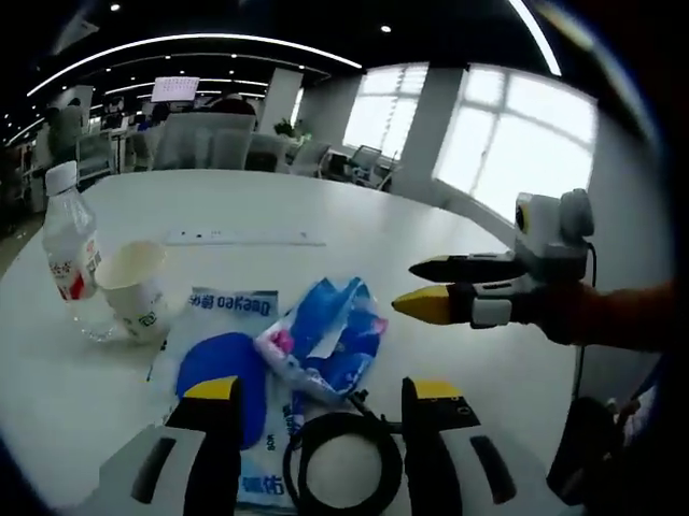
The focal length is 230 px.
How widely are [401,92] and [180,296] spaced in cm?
365.8

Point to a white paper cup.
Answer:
[135,289]

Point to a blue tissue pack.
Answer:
(329, 339)

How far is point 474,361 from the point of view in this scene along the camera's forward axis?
0.246 meters

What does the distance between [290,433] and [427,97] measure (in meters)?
3.293

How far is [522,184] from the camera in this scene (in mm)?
1475

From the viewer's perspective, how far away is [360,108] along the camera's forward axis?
10.935 ft

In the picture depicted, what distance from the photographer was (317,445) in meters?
0.145

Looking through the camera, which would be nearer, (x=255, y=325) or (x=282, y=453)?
(x=282, y=453)

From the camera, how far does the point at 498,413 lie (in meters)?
0.184

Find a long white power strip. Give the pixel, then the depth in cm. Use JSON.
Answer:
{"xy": [245, 235], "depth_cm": 36.4}

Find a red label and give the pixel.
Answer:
(75, 287)

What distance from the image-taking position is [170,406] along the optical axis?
0.130 metres

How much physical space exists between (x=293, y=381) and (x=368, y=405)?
0.074 meters

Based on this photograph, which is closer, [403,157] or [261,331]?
[261,331]

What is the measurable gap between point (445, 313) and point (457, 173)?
2.585 meters

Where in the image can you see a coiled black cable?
[343, 467]

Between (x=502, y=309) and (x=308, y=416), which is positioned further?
(x=308, y=416)

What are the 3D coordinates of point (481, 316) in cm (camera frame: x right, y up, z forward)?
(10.0, -3.3, 13.4)

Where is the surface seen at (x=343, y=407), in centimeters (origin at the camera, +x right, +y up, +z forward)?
(0.5, -12.4, 17.7)

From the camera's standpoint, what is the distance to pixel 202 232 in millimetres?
346

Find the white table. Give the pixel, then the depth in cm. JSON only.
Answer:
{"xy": [355, 242], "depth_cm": 42.3}

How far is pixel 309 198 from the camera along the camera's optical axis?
1.848ft
